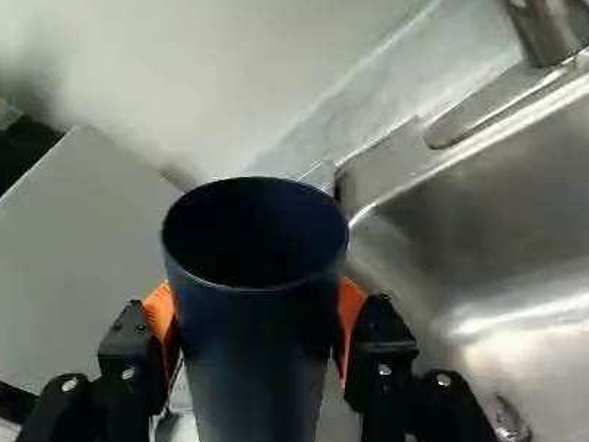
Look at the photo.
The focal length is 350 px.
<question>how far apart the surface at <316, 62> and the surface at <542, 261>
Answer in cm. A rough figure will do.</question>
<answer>35</answer>
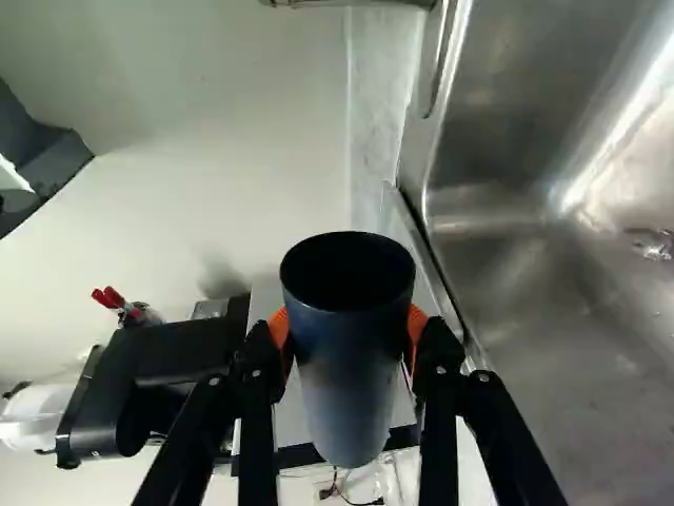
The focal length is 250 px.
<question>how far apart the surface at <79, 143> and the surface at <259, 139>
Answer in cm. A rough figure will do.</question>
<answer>28</answer>
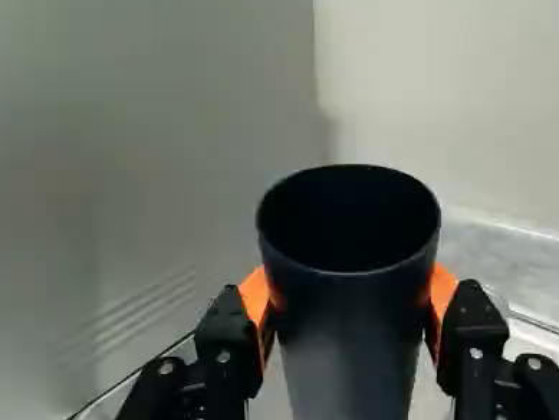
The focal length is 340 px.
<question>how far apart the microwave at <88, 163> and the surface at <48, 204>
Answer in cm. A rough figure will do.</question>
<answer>3</answer>
